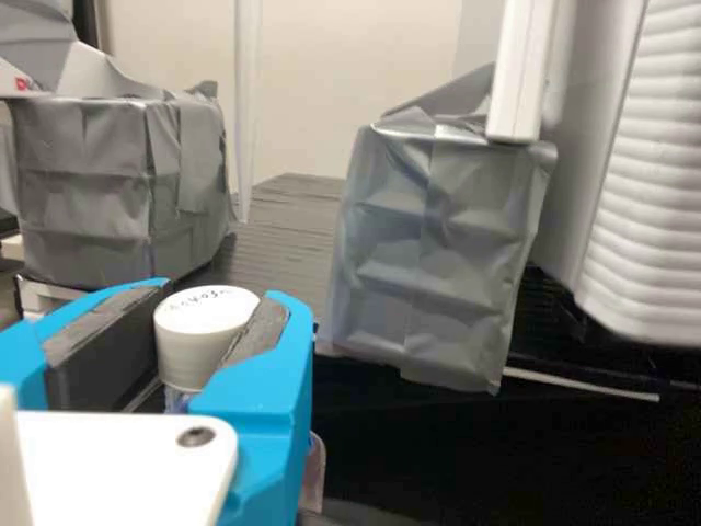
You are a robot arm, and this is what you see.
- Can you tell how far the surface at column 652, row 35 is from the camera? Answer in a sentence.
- The depth of the surface at column 652, row 35 is 0.18 meters.
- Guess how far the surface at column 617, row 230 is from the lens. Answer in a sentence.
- The surface at column 617, row 230 lies at roughly 0.20 meters from the camera.
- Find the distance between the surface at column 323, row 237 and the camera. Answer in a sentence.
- Relative to the camera, the surface at column 323, row 237 sits at a depth of 0.45 meters.
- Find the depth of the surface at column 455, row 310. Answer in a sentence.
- The depth of the surface at column 455, row 310 is 0.23 meters.
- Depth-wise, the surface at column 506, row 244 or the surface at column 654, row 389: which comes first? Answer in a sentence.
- Of the surface at column 506, row 244 and the surface at column 654, row 389, the camera is closer to the surface at column 506, row 244.
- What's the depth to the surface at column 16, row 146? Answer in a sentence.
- From where the picture was taken, the surface at column 16, row 146 is about 0.28 meters away.
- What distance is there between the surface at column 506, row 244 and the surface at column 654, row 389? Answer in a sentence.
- distance from the surface at column 506, row 244 to the surface at column 654, row 389 is roughly 0.12 meters
